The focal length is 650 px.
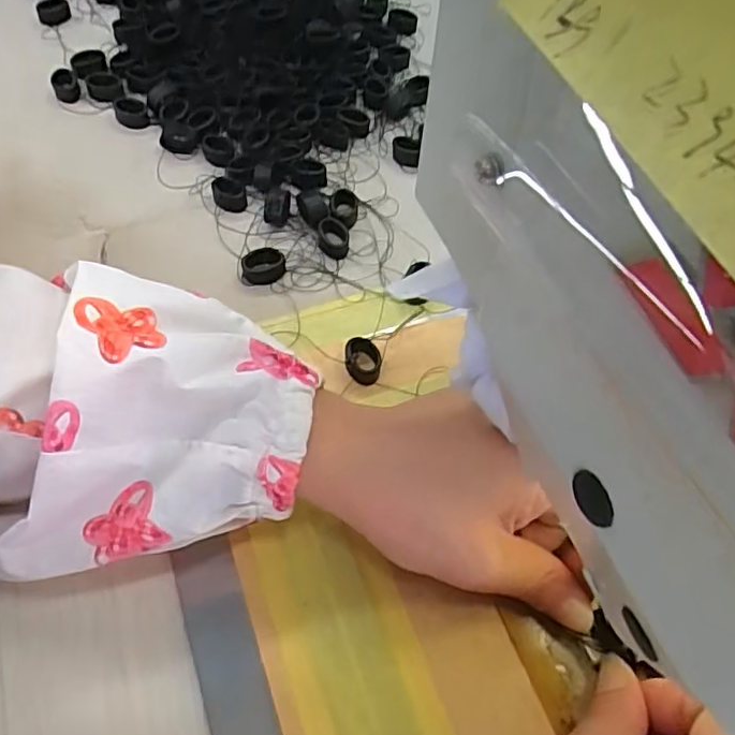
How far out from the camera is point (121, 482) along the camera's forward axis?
0.212 m

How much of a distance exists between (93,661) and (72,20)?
400 mm

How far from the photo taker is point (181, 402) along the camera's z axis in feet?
0.675

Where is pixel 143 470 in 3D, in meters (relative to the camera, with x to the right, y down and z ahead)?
(-0.074, 0.034, 0.213)

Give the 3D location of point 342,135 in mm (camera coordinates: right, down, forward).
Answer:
(-15, -136, 379)

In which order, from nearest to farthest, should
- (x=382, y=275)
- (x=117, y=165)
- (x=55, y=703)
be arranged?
(x=55, y=703) < (x=382, y=275) < (x=117, y=165)

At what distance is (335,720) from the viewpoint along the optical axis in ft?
0.715

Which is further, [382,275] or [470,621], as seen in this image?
[382,275]

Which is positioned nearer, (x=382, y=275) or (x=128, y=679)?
(x=128, y=679)

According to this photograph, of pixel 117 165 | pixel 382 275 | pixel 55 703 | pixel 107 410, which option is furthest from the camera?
pixel 117 165

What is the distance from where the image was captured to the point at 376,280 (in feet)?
1.056

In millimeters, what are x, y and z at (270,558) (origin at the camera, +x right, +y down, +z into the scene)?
(-37, 73, 247)

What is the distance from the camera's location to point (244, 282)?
1.031ft

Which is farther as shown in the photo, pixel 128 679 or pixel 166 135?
pixel 166 135

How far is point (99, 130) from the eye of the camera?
0.374 metres

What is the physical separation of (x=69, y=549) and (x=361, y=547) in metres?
0.103

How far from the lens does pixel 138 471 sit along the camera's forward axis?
0.697 feet

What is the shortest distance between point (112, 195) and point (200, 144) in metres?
0.059

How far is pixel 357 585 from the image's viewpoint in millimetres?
243

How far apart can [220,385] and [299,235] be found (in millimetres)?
140

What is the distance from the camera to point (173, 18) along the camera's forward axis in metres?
0.416

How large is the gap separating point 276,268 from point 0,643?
189mm

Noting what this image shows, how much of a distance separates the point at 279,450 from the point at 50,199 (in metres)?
0.219
